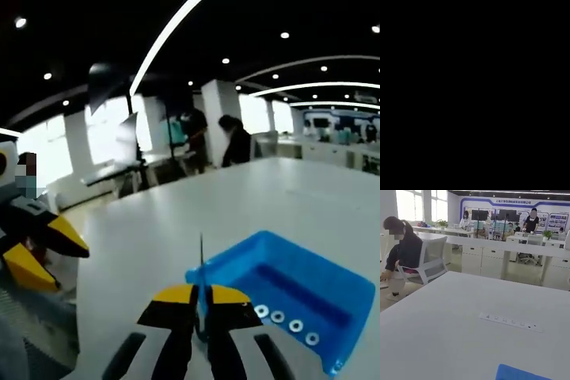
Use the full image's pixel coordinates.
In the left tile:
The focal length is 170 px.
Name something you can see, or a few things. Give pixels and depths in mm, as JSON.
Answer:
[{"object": "white table", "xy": [183, 229], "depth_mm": 347}, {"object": "blue container", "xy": [305, 289], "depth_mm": 137}]

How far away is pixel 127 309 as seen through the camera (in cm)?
16.6

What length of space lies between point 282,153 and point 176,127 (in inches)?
86.09

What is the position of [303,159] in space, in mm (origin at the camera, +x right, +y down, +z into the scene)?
(1735, -507, 2130)

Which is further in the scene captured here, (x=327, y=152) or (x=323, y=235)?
(x=327, y=152)

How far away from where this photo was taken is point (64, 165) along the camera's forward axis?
3.020 m

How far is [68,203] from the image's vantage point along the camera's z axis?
3236 mm

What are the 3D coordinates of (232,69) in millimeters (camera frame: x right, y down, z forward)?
(883, -2726, 2948)

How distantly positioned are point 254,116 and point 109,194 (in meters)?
4.441

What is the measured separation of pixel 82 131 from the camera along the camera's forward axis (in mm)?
3076

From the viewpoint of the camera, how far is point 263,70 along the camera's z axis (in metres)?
2.781

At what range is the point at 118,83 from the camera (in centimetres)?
61.0

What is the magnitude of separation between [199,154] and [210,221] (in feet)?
6.803

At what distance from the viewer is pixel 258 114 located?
14.591 ft

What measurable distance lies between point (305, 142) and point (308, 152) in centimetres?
17.4

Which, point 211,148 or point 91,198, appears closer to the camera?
point 91,198

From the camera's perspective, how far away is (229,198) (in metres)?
0.476

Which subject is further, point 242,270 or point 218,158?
point 218,158
